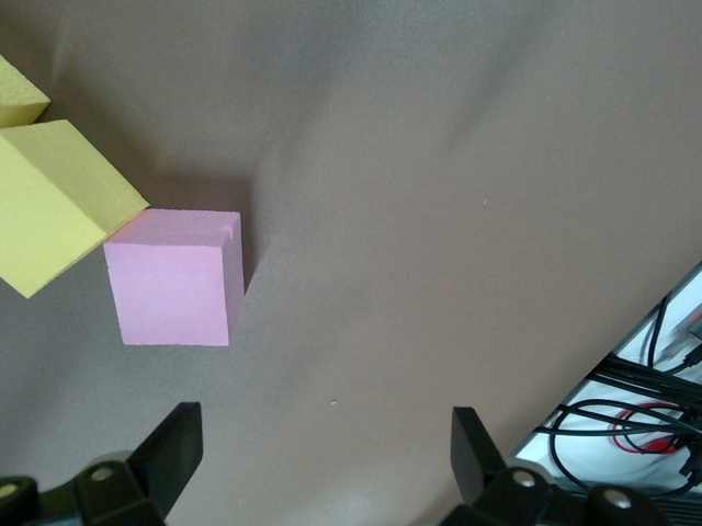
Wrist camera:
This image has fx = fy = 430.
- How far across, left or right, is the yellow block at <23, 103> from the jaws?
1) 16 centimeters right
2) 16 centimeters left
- 2
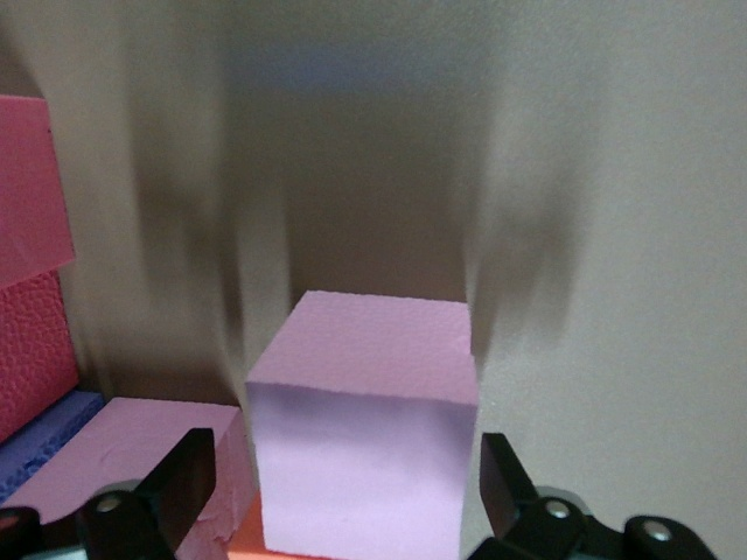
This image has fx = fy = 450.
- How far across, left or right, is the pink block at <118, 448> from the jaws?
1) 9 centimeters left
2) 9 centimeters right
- 1
